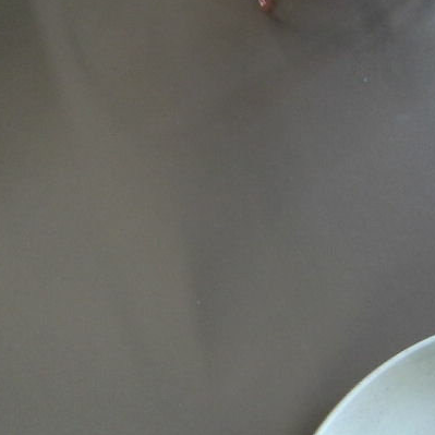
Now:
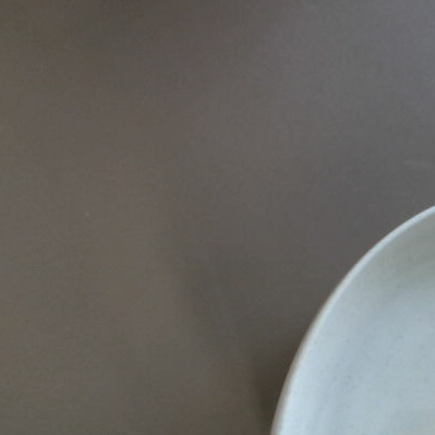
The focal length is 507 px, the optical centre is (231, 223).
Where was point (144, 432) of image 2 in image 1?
out of view
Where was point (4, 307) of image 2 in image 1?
[92, 409]
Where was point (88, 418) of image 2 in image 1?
out of view
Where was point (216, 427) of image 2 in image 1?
out of view
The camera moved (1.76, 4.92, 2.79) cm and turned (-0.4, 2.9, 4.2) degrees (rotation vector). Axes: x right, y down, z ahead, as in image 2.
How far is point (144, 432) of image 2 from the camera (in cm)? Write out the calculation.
In image 1: out of view, so can't triangulate
Depth ≈ 17.3 cm
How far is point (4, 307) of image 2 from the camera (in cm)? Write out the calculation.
In image 1: (92, 409)
Lens distortion: small
Without the rotation = (92, 409) rotated by (0.4, -2.9, -4.2) degrees = (79, 418)
Shift in y = 418 - 307 = 111 px
Pixels from centre = 418 - 223 = 195 px
Depth = (focal length * move down - pixels from centre * move ahead) / shift = (507 * 4.92 - 195 * 2.79) / 111 = (2494.44 - 544.05) / 111 = 1950.39 / 111 = 17.6 cm
